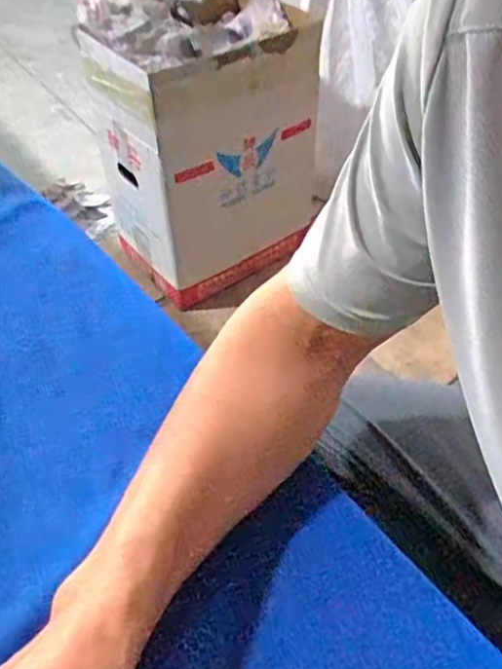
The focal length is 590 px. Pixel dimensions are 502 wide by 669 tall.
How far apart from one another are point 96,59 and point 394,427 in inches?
32.78

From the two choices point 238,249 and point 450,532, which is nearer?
point 450,532

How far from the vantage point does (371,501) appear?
52.2 cm

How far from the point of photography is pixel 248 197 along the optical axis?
1231 millimetres

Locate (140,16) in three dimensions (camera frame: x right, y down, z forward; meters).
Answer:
(-0.204, -0.592, 1.094)

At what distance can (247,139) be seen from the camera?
3.709 ft

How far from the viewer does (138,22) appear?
3.595 feet

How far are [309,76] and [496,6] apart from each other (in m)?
1.007

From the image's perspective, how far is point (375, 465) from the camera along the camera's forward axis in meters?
0.529

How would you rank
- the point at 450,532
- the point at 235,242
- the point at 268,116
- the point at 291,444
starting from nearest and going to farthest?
the point at 291,444 → the point at 450,532 → the point at 268,116 → the point at 235,242

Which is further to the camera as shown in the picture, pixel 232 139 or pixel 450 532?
pixel 232 139

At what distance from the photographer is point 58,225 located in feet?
1.994

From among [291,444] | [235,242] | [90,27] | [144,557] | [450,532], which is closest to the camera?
[144,557]

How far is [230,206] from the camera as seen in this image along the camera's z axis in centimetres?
121.6

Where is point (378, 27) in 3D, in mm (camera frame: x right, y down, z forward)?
(288, -692, 1333)

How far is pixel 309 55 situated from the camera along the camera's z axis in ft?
3.750

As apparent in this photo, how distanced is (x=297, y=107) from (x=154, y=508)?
3.405 feet

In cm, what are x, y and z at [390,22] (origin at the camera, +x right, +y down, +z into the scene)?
(31.0, -69.5, 131.7)

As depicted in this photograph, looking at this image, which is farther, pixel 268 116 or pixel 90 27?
pixel 268 116

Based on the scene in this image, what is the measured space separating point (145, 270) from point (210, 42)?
50.4 centimetres

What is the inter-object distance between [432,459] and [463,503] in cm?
4.5

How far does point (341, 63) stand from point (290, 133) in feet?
1.028

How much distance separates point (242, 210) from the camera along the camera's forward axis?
1.251 m
